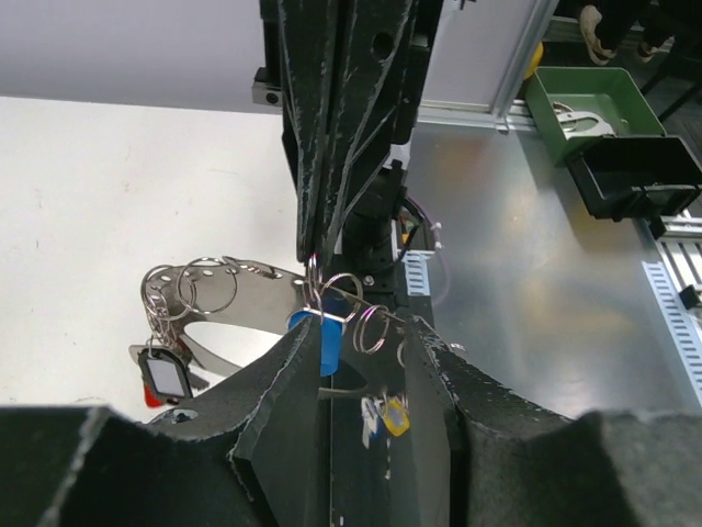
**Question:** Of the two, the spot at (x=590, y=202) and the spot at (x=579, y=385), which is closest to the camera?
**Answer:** spot at (x=579, y=385)

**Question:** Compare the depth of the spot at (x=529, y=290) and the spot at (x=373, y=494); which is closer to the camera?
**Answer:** spot at (x=373, y=494)

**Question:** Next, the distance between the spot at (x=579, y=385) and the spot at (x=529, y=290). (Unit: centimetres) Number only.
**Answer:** 14.2

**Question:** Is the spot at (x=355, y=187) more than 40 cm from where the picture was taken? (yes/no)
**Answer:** no

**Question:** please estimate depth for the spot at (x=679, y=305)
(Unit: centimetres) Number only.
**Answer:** 66.3

